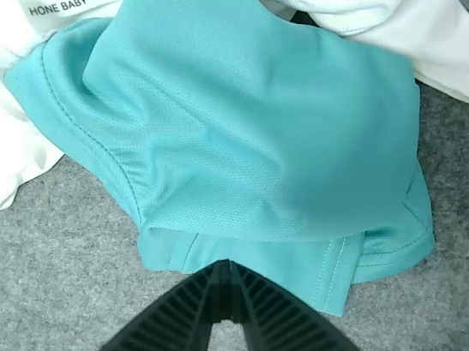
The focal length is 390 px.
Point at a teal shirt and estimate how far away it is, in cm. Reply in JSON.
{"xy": [255, 138], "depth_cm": 15.6}
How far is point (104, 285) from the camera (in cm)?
24.3
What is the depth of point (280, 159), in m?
0.158
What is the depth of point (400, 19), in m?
0.181
